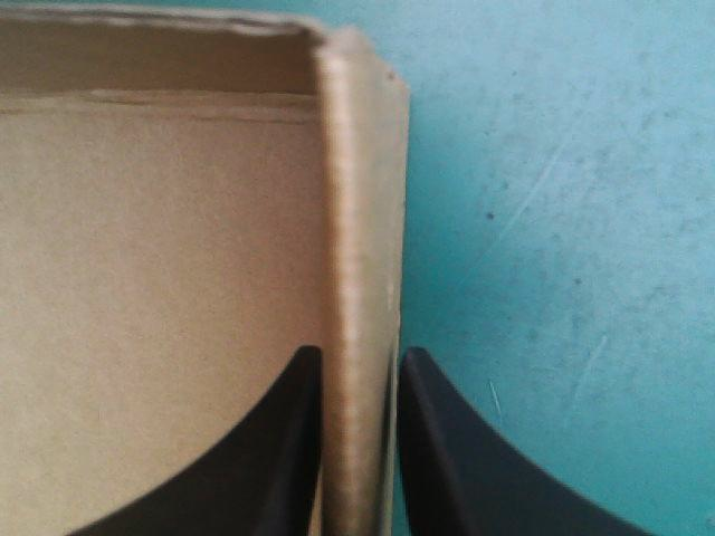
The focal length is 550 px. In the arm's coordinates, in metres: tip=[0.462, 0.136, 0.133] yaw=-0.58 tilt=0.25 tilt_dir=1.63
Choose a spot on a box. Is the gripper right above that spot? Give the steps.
Box: at (202, 170)
Where the gripper would land: (361, 387)
Error right in the picture ≈ -0.056 m
Error up in the picture ≈ 0.046 m
Picture right, in the arm's axes = (cos(yaw), sin(yaw)) = (cos(-0.58), sin(-0.58)) = (0.836, -0.548)
Picture up, in the arm's axes = (-sin(yaw), cos(yaw)) = (0.548, 0.836)
Move = error right * picture right + error up * picture up = -0.056 * (0.836, -0.548) + 0.046 * (0.548, 0.836) = (-0.022, 0.069) m
New position = tip + move = (0.462, 0.136) + (-0.022, 0.069) = (0.440, 0.205) m
Length of the move = sqrt((-0.022)^2 + 0.069^2) = 0.072 m
Lined up (within 0.02 m)? 0.072 >= 0.02, so no
